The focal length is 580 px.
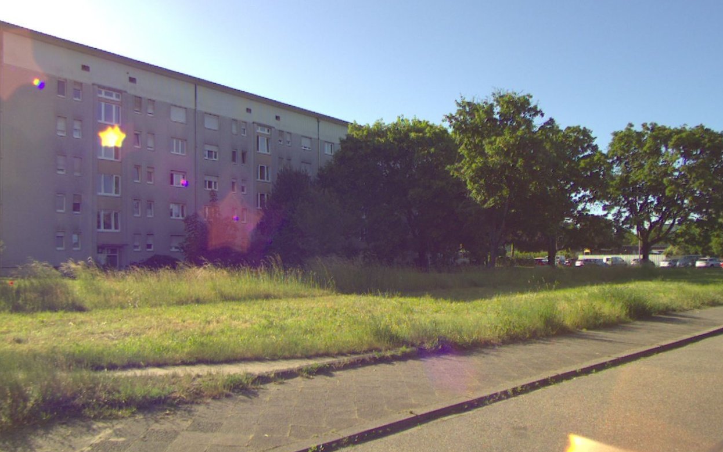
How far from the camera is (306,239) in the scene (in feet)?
125

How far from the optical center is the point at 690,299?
18332 mm

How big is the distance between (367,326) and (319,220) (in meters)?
24.7

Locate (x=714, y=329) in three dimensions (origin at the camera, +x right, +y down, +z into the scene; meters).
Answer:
(7.22, 2.07, 12.86)

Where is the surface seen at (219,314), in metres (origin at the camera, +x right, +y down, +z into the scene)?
(-2.73, 1.64, 10.78)

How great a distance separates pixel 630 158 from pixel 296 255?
42477mm

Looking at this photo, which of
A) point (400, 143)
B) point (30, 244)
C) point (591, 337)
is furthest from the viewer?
point (400, 143)

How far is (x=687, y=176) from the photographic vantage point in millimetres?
54157

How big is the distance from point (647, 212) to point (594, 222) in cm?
1147

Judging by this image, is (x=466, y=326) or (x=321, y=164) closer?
(x=466, y=326)

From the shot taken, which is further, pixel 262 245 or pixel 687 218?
pixel 687 218

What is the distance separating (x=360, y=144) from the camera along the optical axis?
54030 millimetres

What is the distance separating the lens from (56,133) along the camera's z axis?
127 ft

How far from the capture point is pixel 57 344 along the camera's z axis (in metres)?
7.11

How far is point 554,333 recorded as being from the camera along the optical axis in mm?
11238

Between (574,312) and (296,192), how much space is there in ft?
96.0

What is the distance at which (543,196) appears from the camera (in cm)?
3784

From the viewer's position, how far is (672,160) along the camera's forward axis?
55225mm

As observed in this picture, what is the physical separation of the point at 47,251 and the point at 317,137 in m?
31.9

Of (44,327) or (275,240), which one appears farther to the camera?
(275,240)

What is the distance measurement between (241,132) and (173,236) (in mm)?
12213

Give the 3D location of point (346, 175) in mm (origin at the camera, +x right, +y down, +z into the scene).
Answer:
(-1397, -4244, 50954)

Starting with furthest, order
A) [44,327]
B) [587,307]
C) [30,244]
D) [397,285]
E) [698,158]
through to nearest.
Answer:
[698,158]
[30,244]
[397,285]
[587,307]
[44,327]
